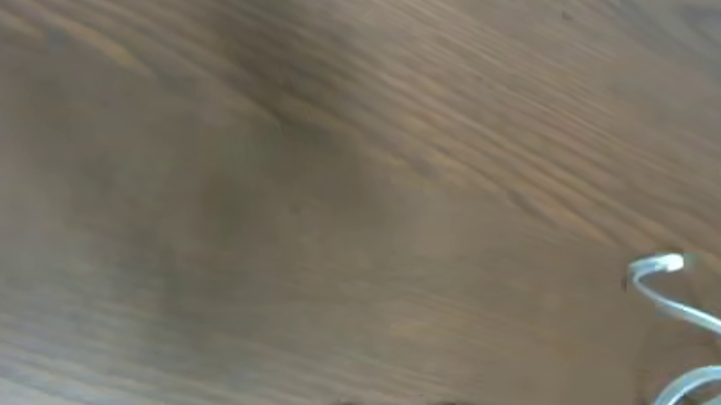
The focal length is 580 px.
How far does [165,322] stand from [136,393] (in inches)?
1.53

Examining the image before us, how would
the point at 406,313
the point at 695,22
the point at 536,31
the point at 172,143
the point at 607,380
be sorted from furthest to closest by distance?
the point at 695,22
the point at 536,31
the point at 607,380
the point at 406,313
the point at 172,143

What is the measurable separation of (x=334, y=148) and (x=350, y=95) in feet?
0.131

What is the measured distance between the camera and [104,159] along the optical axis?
1.079 feet

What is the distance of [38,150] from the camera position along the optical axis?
0.319m

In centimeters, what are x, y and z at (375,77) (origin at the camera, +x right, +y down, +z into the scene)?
(1.1, -8.4, 39.7)

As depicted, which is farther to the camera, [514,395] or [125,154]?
[514,395]

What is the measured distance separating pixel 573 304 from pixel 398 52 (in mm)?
219

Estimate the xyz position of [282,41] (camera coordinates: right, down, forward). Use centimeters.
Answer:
(-4.9, -10.2, 38.1)

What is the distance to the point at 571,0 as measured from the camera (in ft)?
1.565

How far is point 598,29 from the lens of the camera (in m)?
0.480

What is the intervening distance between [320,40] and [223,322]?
0.191 m

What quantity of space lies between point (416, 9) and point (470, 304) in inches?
8.38

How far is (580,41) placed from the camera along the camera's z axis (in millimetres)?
470

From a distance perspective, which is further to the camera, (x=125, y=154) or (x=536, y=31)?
(x=536, y=31)

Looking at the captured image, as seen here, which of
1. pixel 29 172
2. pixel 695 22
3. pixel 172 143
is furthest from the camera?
pixel 695 22

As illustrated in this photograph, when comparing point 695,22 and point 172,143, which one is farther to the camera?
point 695,22

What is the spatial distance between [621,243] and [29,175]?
1.304 ft

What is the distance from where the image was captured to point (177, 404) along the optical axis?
0.311 metres

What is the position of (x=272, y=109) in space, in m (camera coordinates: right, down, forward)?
(-0.054, -0.057, 0.368)

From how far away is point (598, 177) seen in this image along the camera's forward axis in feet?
1.454

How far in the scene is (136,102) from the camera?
13.46 inches

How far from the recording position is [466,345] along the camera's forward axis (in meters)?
0.373
